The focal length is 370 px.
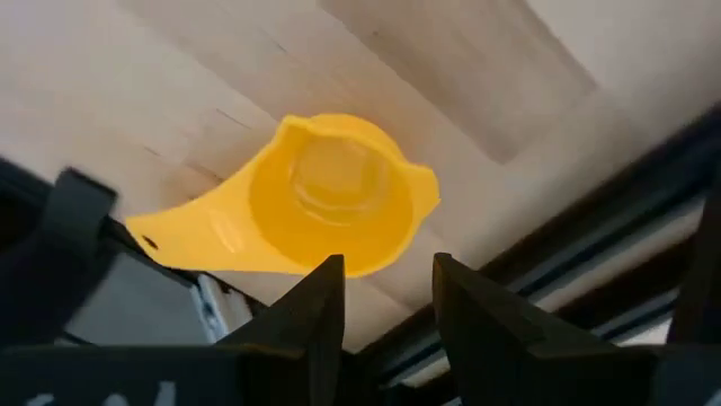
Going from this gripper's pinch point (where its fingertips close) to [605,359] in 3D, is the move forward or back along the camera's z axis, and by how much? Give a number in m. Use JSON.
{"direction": "back", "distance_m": 0.066}

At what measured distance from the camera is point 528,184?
151 millimetres

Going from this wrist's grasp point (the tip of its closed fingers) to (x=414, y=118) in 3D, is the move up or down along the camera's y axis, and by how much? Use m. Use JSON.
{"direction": "up", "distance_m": 0.052}

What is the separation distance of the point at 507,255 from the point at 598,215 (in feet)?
0.136

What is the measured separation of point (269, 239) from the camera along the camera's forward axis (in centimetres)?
13.8

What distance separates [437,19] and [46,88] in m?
0.156

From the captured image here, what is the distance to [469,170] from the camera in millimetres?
151

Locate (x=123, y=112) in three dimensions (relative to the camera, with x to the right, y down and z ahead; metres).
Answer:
(-0.097, -0.039, 0.150)

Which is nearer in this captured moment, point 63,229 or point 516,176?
point 516,176

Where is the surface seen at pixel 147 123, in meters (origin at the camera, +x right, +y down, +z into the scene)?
(-0.088, -0.034, 0.152)

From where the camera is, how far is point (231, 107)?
0.474 ft

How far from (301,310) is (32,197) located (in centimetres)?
18.9

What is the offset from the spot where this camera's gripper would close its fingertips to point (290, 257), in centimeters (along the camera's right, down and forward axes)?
(-3.6, 0.2, 3.2)

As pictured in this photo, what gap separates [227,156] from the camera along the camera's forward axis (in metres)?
0.157

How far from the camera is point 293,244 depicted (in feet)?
0.466

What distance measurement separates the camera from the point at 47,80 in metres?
0.145

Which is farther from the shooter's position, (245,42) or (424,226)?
(424,226)

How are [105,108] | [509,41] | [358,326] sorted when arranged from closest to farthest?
[509,41] < [105,108] < [358,326]

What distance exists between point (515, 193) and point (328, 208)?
8.0 cm

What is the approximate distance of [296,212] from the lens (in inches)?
5.67

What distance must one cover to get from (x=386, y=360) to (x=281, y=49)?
173 mm

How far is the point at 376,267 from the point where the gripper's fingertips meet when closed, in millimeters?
27

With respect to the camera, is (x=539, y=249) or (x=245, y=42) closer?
(x=245, y=42)

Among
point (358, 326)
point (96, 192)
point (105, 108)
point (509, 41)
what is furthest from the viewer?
point (358, 326)

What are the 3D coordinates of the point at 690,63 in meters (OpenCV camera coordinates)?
(0.112, -0.048, 0.121)

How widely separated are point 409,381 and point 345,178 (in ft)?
0.470

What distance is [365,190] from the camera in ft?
0.468
